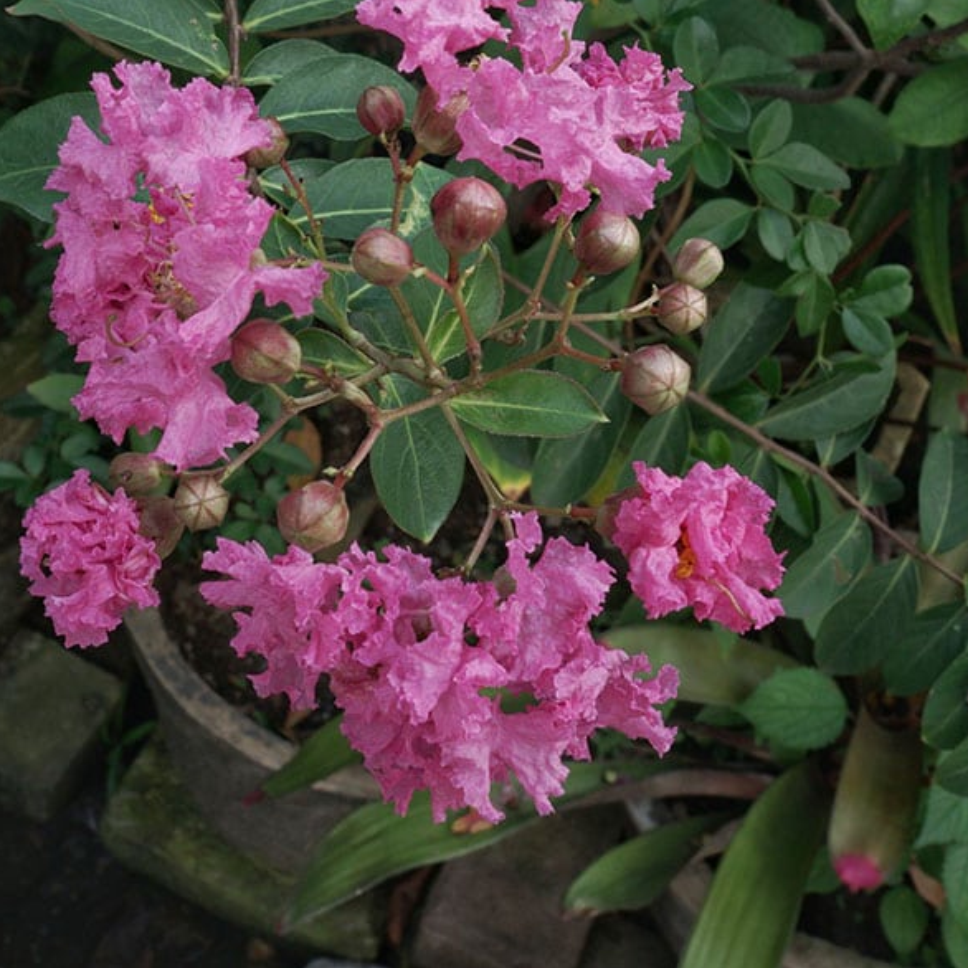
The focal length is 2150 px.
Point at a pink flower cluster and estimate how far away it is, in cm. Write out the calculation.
Pixel: (445, 661)
Opposite edges: (204, 595), (673, 730)
Apparent size = sqrt((673 - 204)^2 + (730 - 595)^2) = 488 px
Real size: about 11.9 cm
Depth = focal length * real size / apparent size = 2150 * 11.9 / 488 = 52.4 cm
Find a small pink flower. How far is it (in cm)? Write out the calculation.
Pixel: (86, 559)
Opposite edges: (71, 476), (104, 640)
Apparent size = sqrt((104 - 71)^2 + (640 - 476)^2) = 167 px
Real size: about 4.2 cm
Depth = focal length * real size / apparent size = 2150 * 4.2 / 167 = 54.1 cm
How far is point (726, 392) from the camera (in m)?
0.673
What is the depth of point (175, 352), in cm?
50.9
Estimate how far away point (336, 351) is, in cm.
56.4
